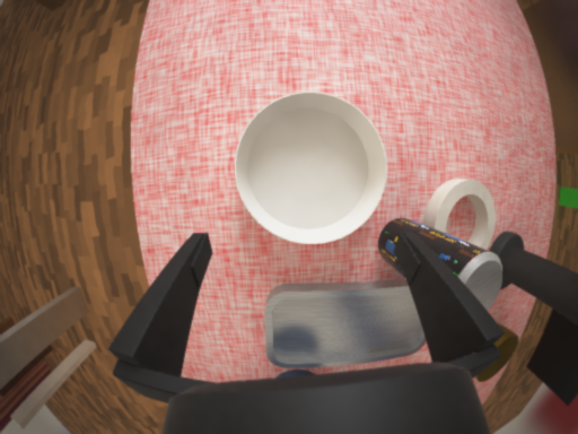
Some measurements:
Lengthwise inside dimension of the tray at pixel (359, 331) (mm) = 198
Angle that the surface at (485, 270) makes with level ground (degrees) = 0
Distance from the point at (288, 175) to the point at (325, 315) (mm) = 158
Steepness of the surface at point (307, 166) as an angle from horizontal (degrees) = 0
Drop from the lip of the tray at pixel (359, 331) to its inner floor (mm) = 11
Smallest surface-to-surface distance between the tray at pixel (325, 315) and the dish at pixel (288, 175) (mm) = 58
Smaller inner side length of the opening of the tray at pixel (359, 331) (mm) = 96
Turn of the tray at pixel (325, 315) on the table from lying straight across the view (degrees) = 1
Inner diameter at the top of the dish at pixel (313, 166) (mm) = 128
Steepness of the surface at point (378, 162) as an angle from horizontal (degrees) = 83
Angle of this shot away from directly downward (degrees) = 10
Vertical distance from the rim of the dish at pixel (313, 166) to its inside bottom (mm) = 32
